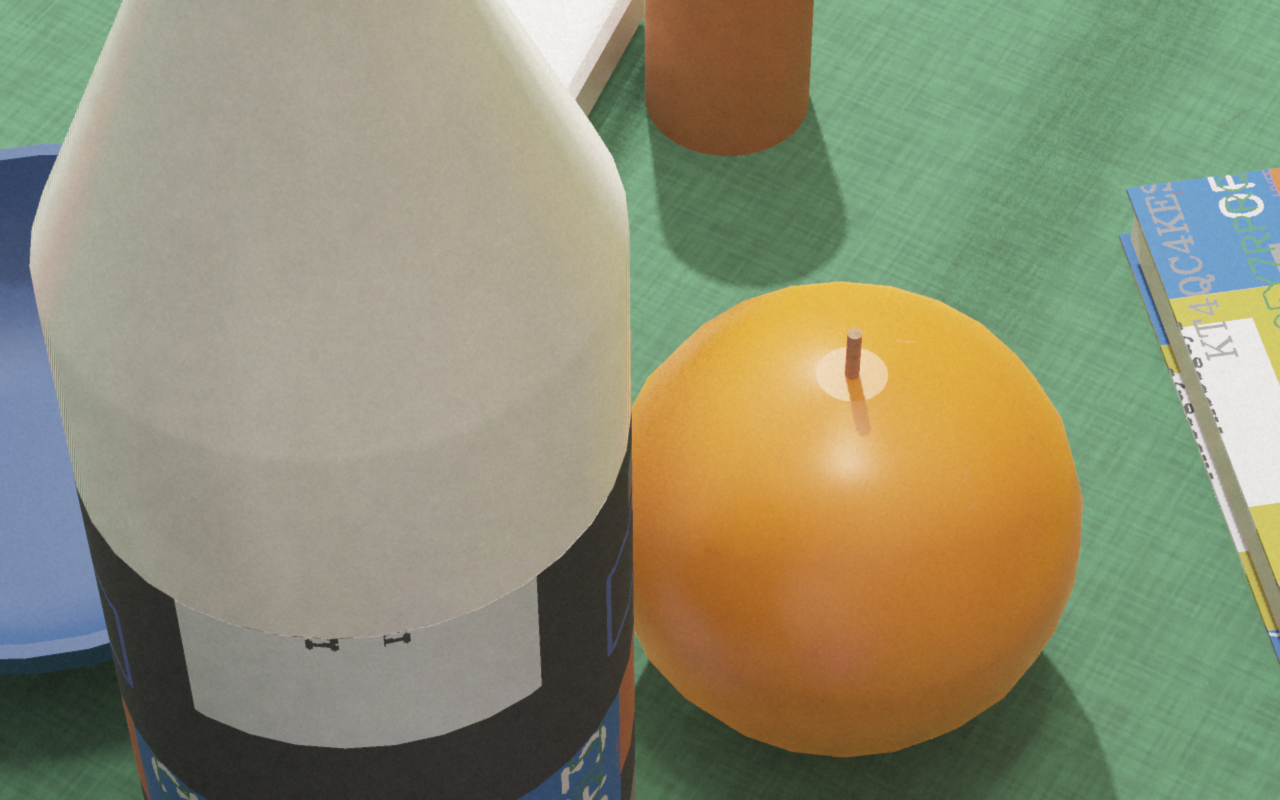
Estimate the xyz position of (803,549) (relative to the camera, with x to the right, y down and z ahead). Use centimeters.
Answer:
(2.7, 2.4, 52.7)

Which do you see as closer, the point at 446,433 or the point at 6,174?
the point at 446,433

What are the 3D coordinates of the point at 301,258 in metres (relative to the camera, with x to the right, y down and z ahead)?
(-0.039, -0.016, 0.373)

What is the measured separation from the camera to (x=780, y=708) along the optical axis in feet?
1.777

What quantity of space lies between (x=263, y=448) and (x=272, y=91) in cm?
4.6

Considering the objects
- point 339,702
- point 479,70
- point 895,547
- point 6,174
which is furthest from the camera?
point 6,174

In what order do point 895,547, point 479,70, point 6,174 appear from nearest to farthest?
point 479,70, point 895,547, point 6,174

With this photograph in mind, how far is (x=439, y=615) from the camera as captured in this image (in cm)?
41.3

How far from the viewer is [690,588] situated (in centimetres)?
53.7

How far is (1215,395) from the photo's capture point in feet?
2.021

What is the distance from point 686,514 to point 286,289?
0.561ft

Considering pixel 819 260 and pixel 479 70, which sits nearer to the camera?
pixel 479 70

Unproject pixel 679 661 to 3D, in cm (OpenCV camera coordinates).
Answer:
(0.7, 4.4, 54.8)

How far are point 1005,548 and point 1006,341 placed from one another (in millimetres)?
118

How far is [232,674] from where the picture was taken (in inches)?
16.65

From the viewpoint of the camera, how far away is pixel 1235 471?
0.604m

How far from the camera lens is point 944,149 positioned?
2.232 feet

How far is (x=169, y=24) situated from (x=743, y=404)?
18.9 cm

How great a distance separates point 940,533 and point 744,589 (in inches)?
1.32

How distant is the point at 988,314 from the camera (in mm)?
650

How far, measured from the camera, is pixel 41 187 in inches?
25.07

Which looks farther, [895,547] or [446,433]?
[895,547]

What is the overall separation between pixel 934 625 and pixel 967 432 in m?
0.033
